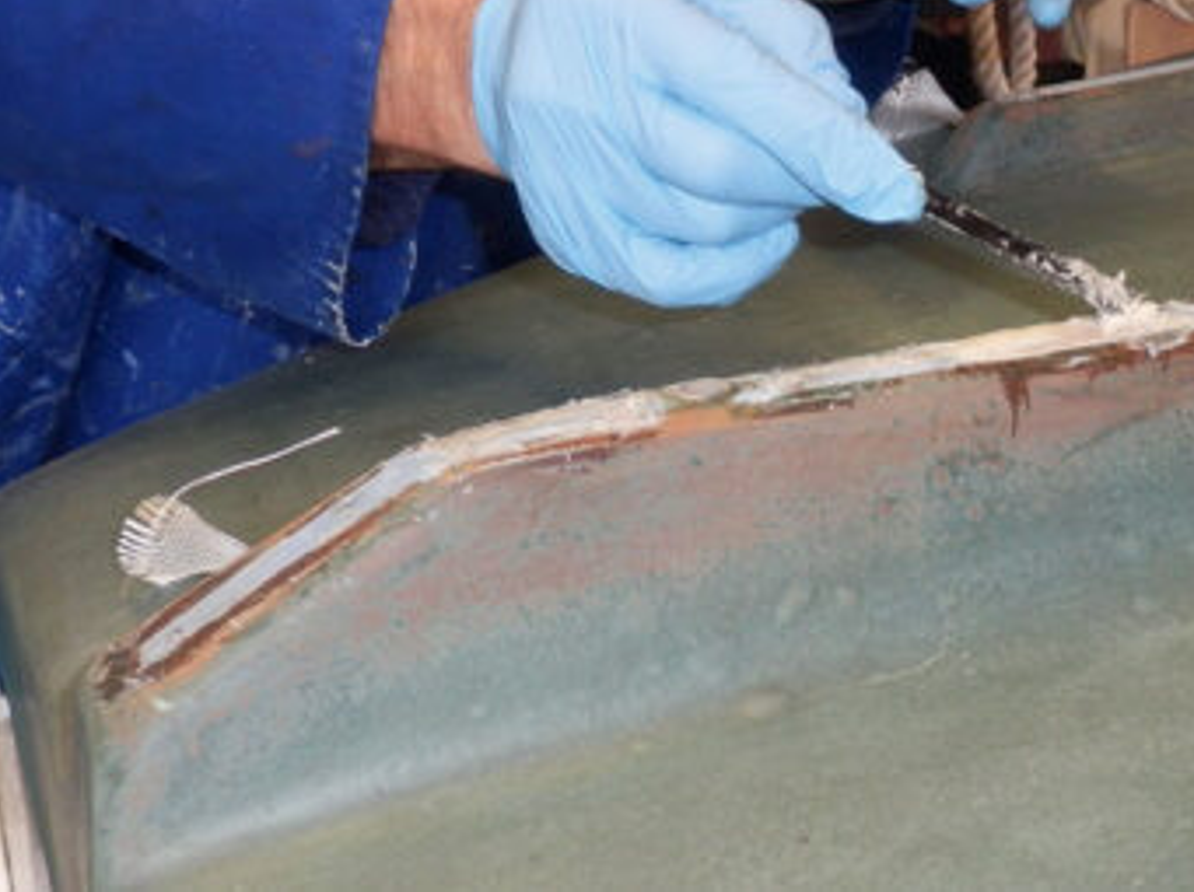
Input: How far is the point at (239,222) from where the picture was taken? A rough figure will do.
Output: The point at (239,222) sits about 37 inches away.
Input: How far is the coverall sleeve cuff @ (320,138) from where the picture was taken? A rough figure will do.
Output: The coverall sleeve cuff @ (320,138) sits about 36 inches away.
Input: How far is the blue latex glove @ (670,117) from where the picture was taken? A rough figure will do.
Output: The blue latex glove @ (670,117) sits about 35 inches away.
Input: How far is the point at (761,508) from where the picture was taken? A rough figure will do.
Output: The point at (761,508) sits about 33 inches away.
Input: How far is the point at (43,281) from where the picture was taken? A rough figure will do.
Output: The point at (43,281) sits about 40 inches away.
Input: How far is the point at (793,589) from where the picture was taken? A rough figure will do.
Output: The point at (793,589) sits about 33 inches away.
